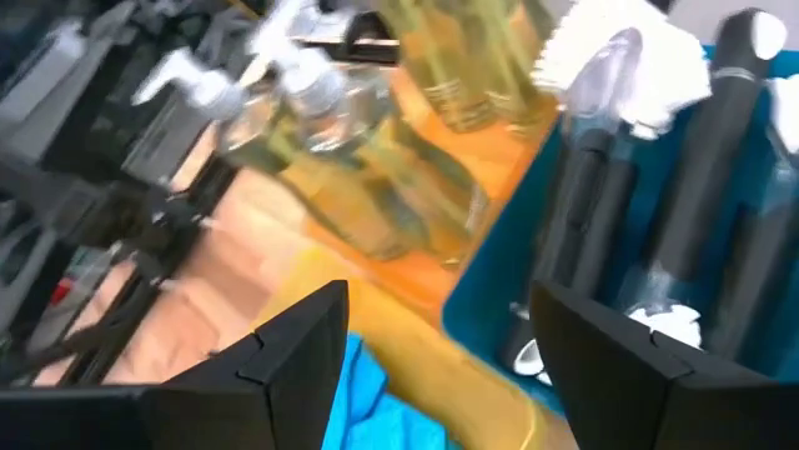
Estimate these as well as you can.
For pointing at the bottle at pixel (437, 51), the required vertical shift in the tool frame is up.
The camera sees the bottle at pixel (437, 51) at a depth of 34 centimeters.
